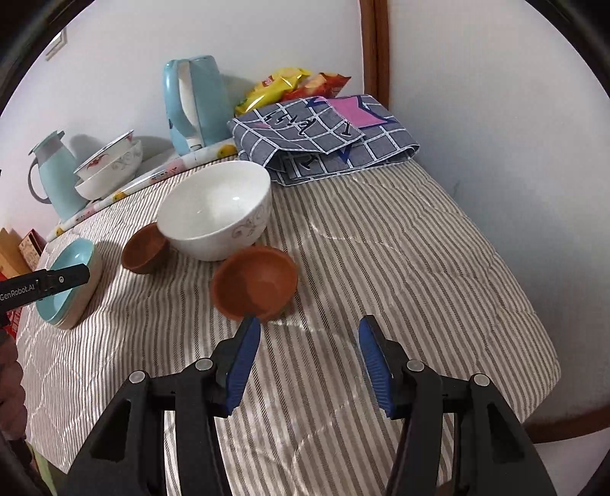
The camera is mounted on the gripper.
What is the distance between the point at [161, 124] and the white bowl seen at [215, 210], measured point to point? 43.1 cm
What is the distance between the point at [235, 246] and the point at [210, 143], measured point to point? 30.7 cm
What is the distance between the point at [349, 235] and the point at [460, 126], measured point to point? 32.8 cm
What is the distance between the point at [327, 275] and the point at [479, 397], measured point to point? 17.0 cm
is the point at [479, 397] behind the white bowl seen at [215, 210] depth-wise nope
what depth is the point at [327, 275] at 21.3 cm
